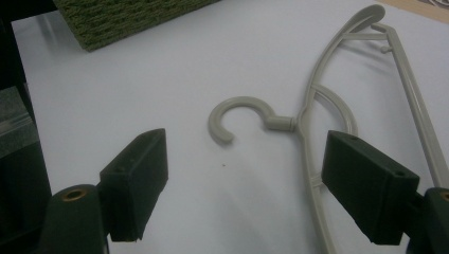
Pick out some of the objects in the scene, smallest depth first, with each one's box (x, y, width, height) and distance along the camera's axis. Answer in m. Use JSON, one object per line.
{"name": "green woven basket", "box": [54, 0, 165, 51], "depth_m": 0.308}
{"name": "gray plastic clothes hanger", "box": [209, 5, 240, 249], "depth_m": 0.310}

